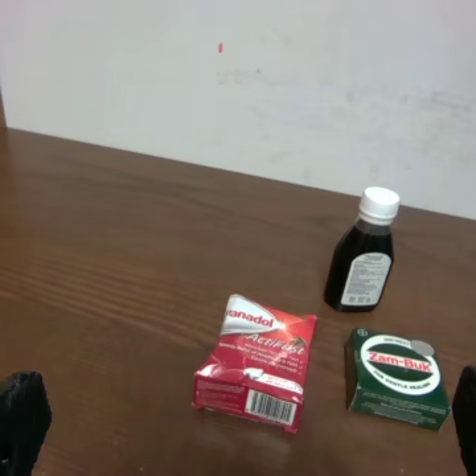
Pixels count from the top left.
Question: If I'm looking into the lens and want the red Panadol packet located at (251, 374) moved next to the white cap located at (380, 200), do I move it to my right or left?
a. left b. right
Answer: a

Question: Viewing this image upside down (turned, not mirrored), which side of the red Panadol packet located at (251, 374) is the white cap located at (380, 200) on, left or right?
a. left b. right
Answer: a

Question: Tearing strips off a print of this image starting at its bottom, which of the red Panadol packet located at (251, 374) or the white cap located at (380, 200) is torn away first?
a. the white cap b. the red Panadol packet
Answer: b

